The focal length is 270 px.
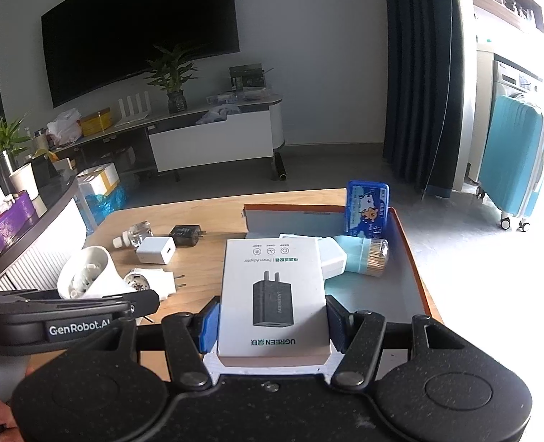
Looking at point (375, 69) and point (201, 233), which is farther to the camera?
point (375, 69)

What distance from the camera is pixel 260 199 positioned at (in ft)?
1.65

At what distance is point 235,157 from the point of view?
48.90 inches

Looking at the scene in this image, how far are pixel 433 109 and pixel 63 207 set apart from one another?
4.666 feet

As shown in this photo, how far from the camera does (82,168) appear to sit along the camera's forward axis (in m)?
1.30

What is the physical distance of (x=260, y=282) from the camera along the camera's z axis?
12.5cm

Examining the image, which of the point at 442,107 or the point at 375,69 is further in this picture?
the point at 375,69

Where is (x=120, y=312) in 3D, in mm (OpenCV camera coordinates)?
(-86, 51, 128)

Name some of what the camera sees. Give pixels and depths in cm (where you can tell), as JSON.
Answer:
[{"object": "counter", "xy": [30, 230]}, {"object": "cotton swab tub", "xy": [370, 257], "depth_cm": 29.1}, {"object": "orange-edged tray", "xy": [406, 273], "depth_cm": 27.3}, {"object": "white UGREEN power adapter box", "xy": [273, 294], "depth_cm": 12.0}, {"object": "teal suitcase", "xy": [517, 155]}]

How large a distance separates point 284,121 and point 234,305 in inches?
62.35

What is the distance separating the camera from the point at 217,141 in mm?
1190

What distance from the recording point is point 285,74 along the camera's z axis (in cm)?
138.9

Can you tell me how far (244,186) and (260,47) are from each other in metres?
0.82

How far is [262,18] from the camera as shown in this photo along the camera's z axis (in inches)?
46.92

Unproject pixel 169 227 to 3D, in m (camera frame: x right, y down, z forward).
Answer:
(-0.184, 0.011, 0.456)

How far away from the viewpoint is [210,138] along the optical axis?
118.1cm

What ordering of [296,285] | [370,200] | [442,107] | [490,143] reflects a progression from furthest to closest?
[490,143] → [442,107] → [370,200] → [296,285]

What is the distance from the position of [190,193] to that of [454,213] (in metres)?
1.36
